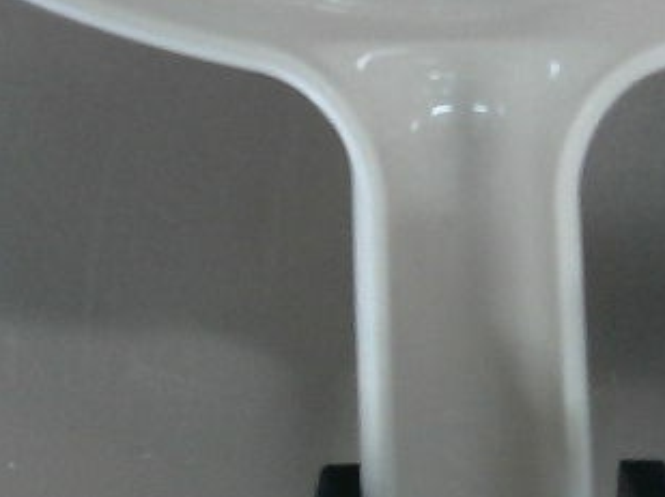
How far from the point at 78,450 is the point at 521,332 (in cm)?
11.2

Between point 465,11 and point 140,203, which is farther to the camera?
point 140,203

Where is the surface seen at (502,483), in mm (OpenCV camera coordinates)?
(25, 35, 148)

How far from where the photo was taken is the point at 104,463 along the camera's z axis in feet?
0.719

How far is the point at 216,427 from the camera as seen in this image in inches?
8.52

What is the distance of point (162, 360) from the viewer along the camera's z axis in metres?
0.214

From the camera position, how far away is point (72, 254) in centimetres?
21.0

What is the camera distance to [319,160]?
0.668 feet

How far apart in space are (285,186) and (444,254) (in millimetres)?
64

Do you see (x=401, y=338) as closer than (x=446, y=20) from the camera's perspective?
Yes

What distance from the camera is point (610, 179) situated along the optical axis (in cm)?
20.2

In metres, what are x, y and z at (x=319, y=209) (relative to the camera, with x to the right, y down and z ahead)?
(-0.002, -0.008, 0.206)

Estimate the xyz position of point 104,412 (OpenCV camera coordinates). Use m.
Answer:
(-0.048, 0.034, 0.216)

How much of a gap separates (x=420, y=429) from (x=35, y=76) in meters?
0.108

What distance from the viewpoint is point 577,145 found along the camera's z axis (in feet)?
0.478

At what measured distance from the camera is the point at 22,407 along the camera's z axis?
21.7 centimetres

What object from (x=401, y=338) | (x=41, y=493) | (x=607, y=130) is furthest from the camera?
(x=41, y=493)

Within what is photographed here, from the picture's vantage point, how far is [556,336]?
0.148 metres

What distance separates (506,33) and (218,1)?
1.83 inches

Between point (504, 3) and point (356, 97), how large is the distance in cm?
5.1

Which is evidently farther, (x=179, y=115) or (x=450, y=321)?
(x=179, y=115)

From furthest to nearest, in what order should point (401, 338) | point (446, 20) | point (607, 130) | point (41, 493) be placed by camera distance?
point (41, 493), point (607, 130), point (446, 20), point (401, 338)

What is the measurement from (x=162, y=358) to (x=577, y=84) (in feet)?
0.359
